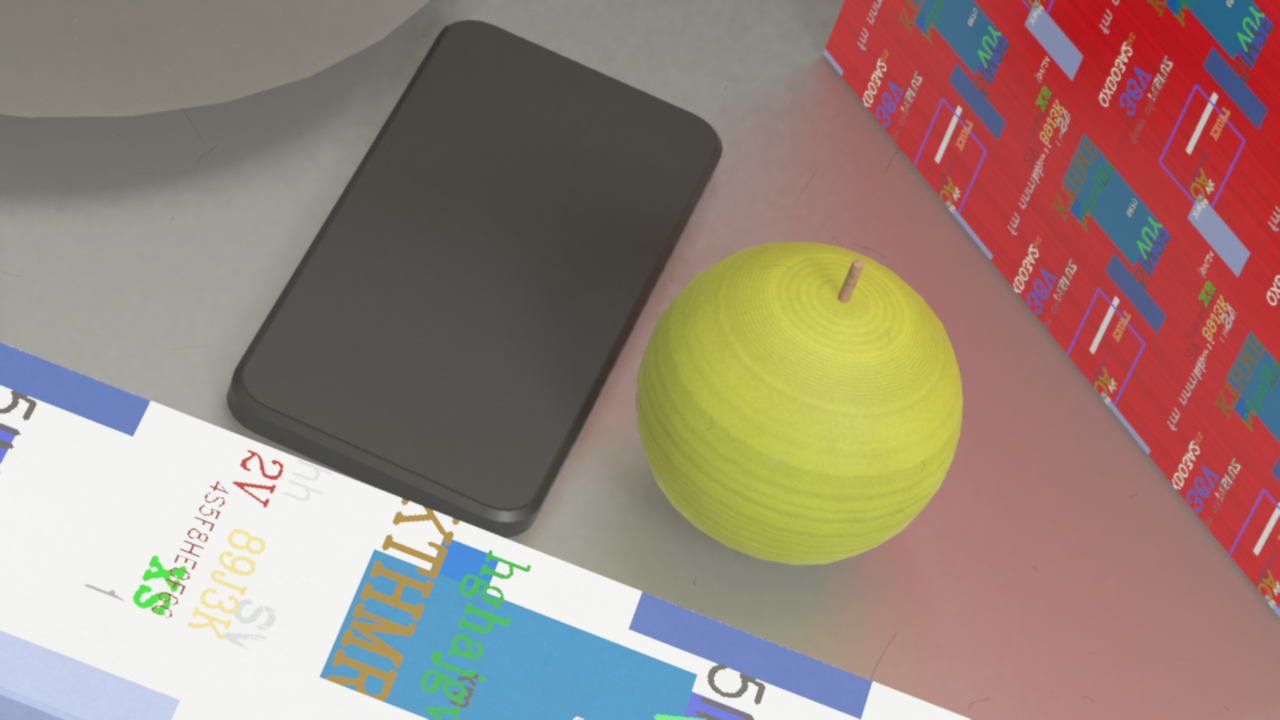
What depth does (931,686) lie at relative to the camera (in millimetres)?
1002

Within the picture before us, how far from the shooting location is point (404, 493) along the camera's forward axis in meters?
0.995

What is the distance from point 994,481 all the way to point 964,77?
0.320 ft

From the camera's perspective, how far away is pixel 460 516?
994mm

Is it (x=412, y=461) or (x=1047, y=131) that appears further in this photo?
(x=1047, y=131)

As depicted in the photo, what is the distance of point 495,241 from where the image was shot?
1.047m

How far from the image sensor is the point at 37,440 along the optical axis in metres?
0.764

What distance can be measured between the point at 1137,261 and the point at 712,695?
313mm

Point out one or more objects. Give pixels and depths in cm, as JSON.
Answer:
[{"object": "phone", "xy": [477, 278], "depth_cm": 103.7}]

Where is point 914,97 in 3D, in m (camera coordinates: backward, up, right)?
(-1.107, 0.059, 0.062)

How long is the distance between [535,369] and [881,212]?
11.3cm

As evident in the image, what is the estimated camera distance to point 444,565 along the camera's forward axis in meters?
0.769

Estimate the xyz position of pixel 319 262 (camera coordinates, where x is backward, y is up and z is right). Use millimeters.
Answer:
(-1028, 20, -67)

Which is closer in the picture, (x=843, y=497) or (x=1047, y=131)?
(x=843, y=497)

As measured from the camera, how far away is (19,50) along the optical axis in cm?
104.2

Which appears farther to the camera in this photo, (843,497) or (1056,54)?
(1056,54)

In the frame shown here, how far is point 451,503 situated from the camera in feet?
3.255

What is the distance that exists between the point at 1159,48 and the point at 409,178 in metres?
0.162
